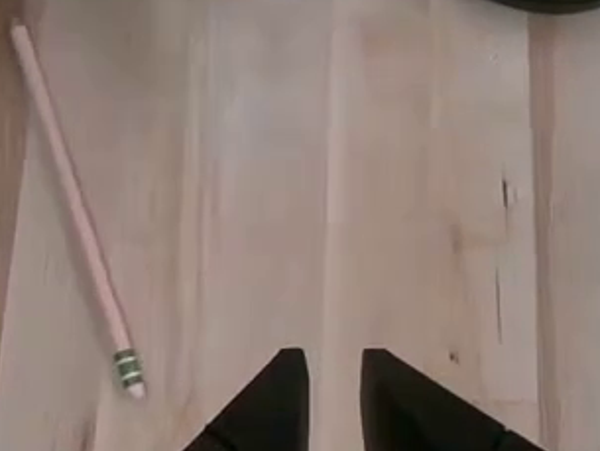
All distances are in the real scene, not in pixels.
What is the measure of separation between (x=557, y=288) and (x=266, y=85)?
6.15 inches

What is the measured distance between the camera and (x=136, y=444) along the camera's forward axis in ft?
0.839

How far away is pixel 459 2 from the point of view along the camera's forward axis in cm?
30.2

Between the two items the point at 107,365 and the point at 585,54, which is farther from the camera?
the point at 585,54

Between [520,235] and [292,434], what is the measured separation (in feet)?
0.754

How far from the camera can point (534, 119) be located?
0.290 meters

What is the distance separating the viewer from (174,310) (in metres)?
0.271

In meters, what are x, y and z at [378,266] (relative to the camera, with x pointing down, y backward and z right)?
(0.018, -0.277, 0.034)

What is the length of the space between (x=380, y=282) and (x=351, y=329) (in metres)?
0.024

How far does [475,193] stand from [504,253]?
29 millimetres

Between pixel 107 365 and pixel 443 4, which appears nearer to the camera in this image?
pixel 107 365

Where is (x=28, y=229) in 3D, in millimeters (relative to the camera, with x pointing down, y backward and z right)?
(2, -280, -121)

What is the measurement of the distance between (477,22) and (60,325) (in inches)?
9.10

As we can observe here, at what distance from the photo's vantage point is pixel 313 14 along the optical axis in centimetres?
30.2

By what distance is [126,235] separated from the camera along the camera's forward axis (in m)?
0.280

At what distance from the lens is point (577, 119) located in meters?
0.290

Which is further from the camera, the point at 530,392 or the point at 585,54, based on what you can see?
the point at 585,54

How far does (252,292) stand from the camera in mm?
273

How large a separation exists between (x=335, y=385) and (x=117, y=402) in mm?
92

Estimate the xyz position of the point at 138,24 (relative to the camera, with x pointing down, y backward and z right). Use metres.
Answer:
(-0.094, -0.301, -0.076)

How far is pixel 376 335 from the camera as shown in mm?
269
